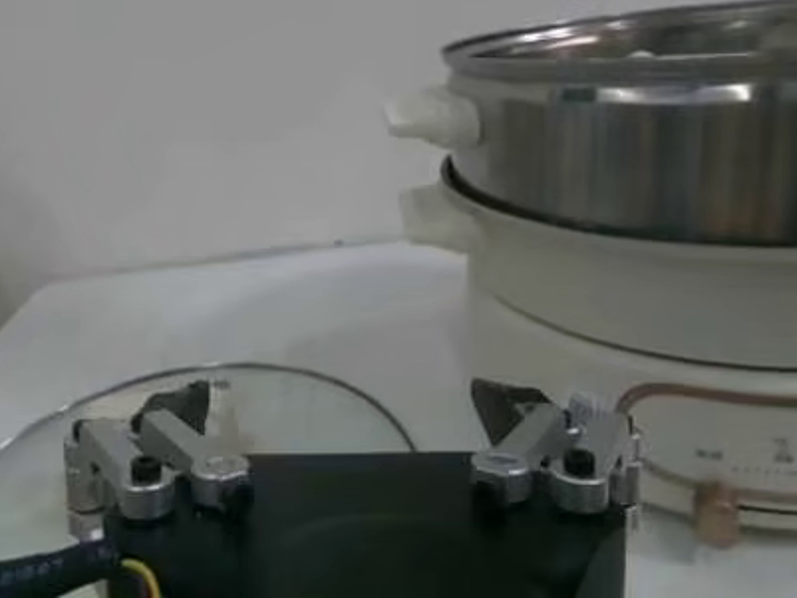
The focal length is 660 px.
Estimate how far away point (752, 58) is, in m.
0.226
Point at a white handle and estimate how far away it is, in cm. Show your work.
Location: (432, 116)
Edge pixels: (386, 118), (479, 118)
Apparent span = 479 − 386 = 93 px
Actual span ≈ 4.8 cm
Distance = focal length × actual span / apparent span = 660 × 4.8 / 93 = 34.1 cm
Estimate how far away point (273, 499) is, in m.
0.161
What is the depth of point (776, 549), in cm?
28.9
